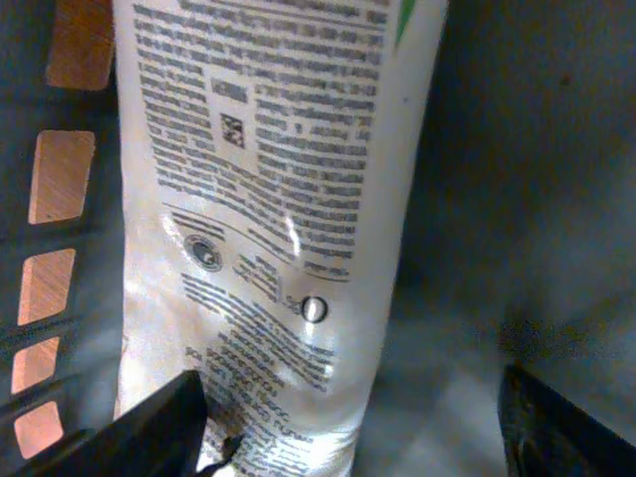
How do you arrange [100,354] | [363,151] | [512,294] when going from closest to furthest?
1. [363,151]
2. [512,294]
3. [100,354]

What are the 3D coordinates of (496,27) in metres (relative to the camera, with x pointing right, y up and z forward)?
(0.031, 0.037, 0.072)

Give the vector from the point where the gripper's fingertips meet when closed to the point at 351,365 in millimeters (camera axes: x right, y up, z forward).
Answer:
(-2, 12, -19)

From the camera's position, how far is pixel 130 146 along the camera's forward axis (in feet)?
0.270

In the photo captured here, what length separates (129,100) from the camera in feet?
0.254

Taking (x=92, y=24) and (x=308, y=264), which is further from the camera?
(x=92, y=24)

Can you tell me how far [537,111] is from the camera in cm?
7.3

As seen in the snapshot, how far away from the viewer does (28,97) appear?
0.301ft

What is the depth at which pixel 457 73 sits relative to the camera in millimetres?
77

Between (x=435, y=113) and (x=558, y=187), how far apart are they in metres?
0.027

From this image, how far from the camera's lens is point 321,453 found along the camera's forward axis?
8.6 centimetres

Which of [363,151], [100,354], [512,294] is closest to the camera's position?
[363,151]

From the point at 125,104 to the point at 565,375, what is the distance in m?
0.099

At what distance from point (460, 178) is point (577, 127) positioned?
22 millimetres

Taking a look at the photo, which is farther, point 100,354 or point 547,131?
point 100,354

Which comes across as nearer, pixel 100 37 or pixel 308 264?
pixel 308 264

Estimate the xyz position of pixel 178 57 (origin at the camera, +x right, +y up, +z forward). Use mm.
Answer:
(-21, 27, 66)

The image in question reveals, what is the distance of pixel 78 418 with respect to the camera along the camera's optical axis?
168 millimetres

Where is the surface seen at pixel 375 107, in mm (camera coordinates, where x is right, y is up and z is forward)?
(8, 18, 58)

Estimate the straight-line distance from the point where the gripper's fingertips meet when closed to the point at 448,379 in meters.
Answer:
0.022

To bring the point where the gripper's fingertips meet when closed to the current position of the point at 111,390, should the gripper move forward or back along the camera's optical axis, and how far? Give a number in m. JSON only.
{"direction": "forward", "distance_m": 0.069}

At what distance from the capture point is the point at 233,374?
0.086 m

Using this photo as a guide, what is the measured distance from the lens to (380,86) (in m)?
0.057

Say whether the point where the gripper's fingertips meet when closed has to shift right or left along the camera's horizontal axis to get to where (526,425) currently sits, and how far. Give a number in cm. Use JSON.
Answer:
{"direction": "right", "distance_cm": 3.1}

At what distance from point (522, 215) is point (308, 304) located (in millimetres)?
44

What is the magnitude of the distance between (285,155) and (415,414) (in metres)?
0.074

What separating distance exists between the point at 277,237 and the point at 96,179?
6.9cm
